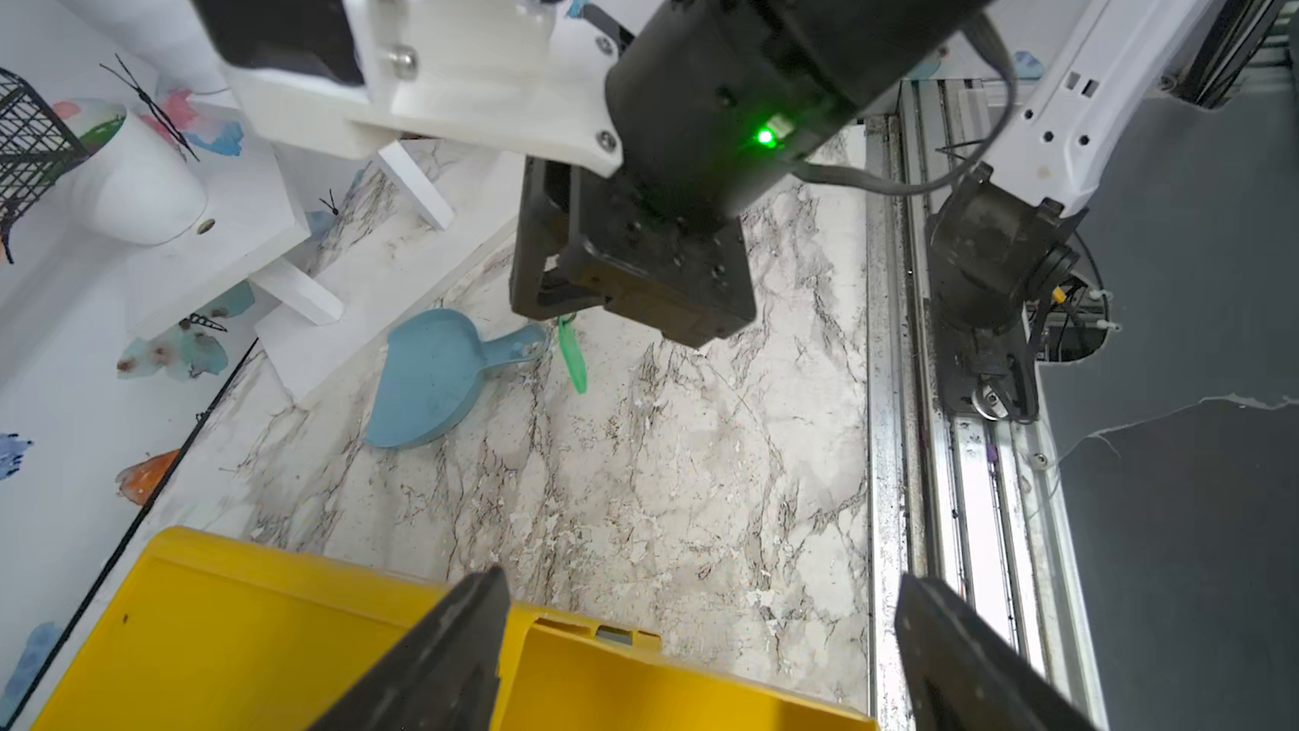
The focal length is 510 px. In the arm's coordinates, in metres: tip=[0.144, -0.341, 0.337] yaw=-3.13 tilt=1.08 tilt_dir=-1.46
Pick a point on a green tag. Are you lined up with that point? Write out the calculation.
Green tag: pixel (573, 355)
Going straight down, the gripper lands at: (780, 657)
Error right in the picture ≈ -0.178 m
Error up in the picture ≈ 0.234 m
Picture right, in the arm's axes = (cos(yaw), sin(yaw)) = (cos(-3.13), sin(-3.13)) = (-1.000, -0.012)
Picture up, in the arm's axes = (-sin(yaw), cos(yaw)) = (0.012, -1.000)
Move = error right · picture right + error up · picture up = -0.178 · (-1.000, -0.012) + 0.234 · (0.012, -1.000) = (0.181, -0.232) m
New position = tip + move = (0.144, -0.341) + (0.181, -0.232) = (0.325, -0.573) m
Length of the move = √(0.181² + (-0.232)²) = 0.294 m
Lined up (within 0.02 m)? 0.294 ≥ 0.02, so no
